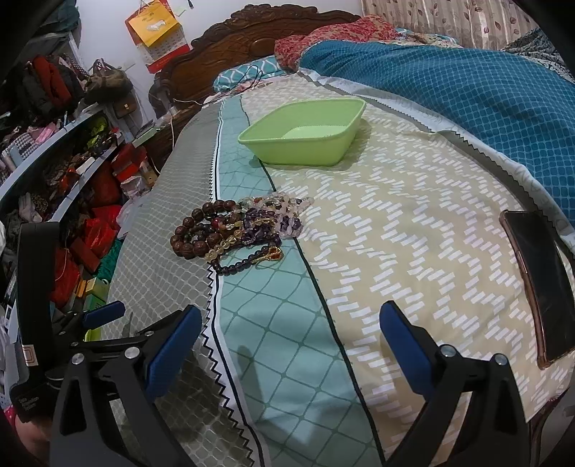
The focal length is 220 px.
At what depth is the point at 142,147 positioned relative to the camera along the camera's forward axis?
1.169 m

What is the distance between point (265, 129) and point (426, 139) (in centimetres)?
27.1

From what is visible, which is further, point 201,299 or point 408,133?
point 408,133

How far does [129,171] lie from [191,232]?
1.448 m

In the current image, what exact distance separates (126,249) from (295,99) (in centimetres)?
58.3

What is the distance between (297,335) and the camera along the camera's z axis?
14.9 centimetres

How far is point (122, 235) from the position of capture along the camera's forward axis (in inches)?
40.25

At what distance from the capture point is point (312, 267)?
0.596ft

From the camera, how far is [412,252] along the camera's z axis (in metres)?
0.163

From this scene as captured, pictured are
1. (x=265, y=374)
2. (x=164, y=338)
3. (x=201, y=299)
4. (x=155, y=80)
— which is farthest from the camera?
(x=155, y=80)

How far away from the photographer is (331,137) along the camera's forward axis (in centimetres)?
23.0

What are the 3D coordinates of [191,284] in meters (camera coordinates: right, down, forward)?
(-0.101, 0.040, 0.207)

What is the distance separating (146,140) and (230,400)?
1536 mm

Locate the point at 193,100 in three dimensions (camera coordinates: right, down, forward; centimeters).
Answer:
(-68.5, -102.8, 120.5)

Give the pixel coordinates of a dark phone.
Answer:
(539, 283)

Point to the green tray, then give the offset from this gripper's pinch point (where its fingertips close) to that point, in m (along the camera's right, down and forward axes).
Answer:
(306,138), offset (0.018, -0.164, 0.114)

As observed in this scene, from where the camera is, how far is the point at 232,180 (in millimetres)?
311

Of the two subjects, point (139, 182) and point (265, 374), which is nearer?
point (265, 374)

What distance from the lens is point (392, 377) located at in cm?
11.3

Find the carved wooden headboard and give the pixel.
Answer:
[259,32]
